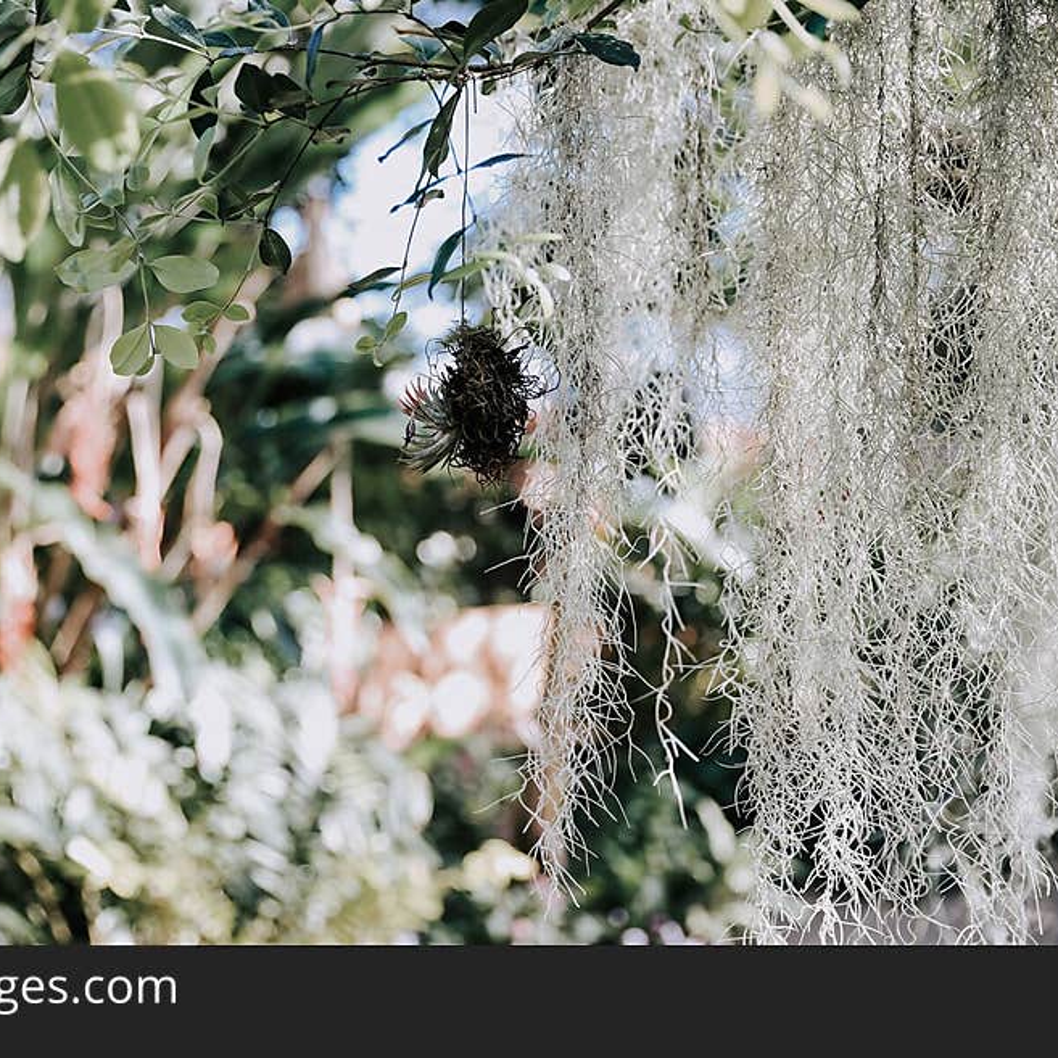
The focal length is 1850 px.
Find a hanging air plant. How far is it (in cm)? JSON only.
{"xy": [471, 405], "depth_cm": 142.1}
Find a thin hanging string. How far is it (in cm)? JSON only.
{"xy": [464, 205], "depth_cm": 137.3}
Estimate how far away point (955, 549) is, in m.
1.390
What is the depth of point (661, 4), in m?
1.490
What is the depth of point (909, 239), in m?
1.322
